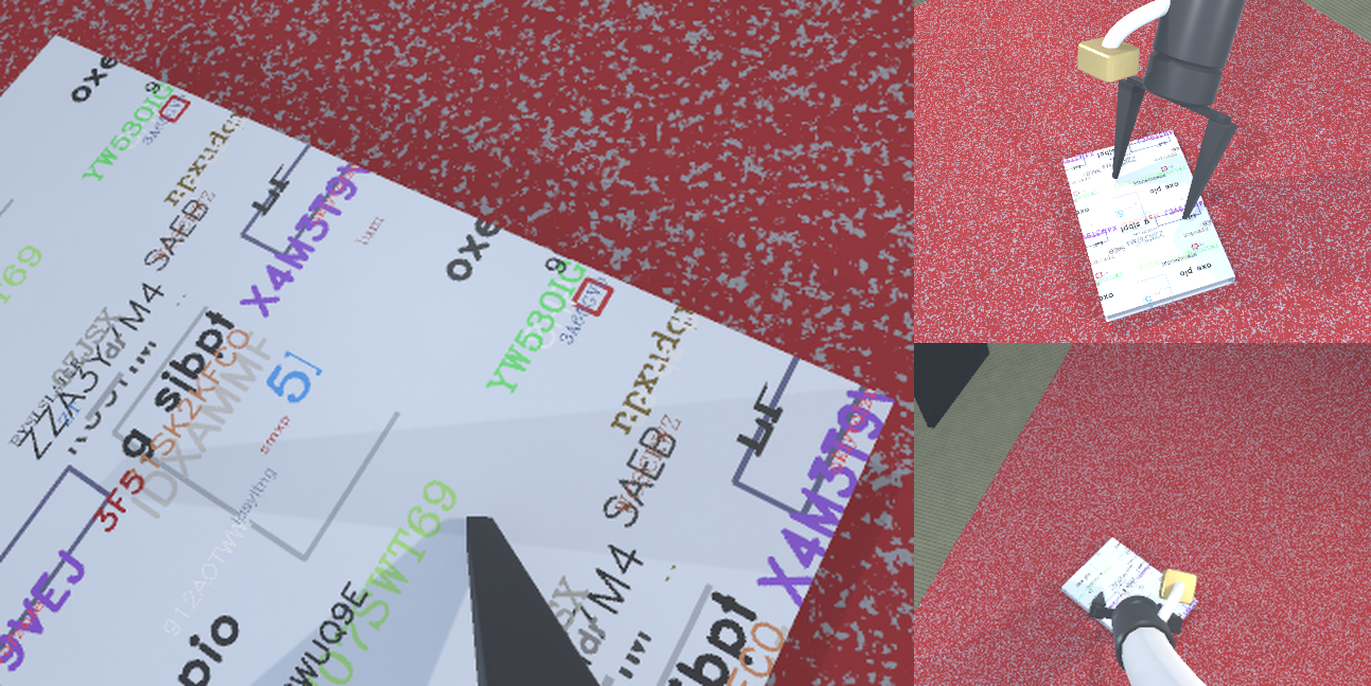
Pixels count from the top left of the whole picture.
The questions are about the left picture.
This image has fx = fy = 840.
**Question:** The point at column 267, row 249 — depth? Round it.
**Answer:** 15cm

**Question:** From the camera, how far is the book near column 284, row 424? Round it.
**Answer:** 13cm

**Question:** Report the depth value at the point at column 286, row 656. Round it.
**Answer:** 12cm

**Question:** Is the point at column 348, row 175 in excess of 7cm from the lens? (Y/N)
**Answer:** Y

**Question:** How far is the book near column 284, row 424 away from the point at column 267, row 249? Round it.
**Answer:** 3cm

